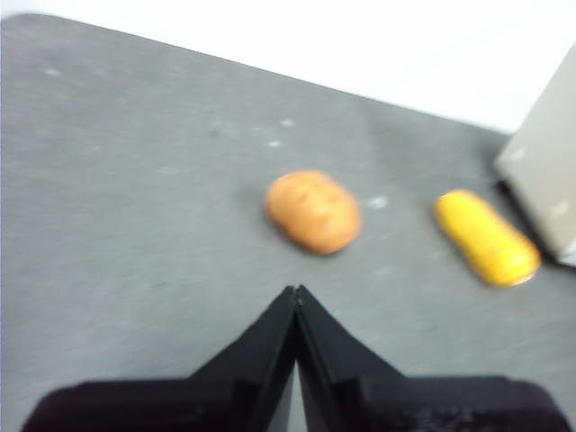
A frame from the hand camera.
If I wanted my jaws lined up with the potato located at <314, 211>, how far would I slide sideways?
It comes to 1.5 cm to the right.
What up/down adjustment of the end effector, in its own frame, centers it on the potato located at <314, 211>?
Shift 4.4 cm down.
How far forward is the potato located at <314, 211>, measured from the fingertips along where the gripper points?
Something like 21.4 cm.
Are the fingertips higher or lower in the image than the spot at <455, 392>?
The fingertips are higher in the image.
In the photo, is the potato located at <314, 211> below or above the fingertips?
In the photo, the potato located at <314, 211> is above the fingertips.
